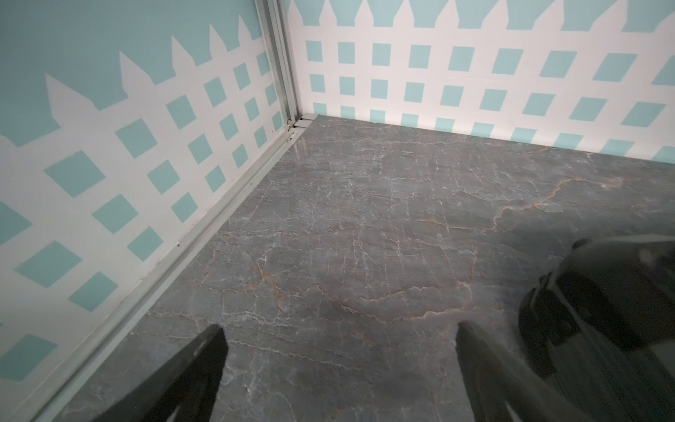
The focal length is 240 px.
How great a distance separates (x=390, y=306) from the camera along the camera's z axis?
0.20 m

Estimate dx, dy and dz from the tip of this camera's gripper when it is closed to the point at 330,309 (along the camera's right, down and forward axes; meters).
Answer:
(-0.008, 0.033, 0.106)

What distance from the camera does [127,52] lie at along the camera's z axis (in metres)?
0.23

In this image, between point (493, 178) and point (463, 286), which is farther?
point (493, 178)

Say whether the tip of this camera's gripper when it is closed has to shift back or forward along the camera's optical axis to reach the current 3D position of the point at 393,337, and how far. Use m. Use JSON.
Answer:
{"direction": "forward", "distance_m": 0.089}

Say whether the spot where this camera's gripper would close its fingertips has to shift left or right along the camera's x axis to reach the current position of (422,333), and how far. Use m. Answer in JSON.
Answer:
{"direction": "right", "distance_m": 0.064}

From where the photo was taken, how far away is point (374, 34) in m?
0.35

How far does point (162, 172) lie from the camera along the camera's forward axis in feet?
0.93

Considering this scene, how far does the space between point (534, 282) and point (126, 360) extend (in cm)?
34.3

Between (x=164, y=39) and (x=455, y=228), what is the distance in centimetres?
36.9

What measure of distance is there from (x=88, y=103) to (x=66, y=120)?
22mm

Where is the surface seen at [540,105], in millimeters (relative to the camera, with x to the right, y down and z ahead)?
(291, -135, 343)

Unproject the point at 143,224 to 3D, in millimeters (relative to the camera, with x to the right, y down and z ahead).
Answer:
(-231, 21, 276)

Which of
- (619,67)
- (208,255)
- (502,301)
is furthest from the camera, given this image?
(619,67)

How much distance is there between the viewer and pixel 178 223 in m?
0.32

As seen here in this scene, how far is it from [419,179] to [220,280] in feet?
0.83

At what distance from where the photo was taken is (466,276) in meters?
0.21

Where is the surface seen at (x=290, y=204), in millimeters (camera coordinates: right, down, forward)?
(-61, -1, 289)

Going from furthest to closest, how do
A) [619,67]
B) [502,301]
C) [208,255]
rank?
[619,67], [208,255], [502,301]

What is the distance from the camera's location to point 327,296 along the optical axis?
0.21 meters

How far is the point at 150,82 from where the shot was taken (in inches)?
9.98

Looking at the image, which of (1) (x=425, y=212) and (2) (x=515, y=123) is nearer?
(1) (x=425, y=212)

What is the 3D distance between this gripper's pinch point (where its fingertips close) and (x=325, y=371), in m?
0.10

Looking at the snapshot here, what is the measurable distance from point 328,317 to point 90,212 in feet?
0.82

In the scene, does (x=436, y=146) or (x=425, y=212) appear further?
(x=436, y=146)

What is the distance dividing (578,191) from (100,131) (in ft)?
1.68

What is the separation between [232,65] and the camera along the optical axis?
34.4 cm
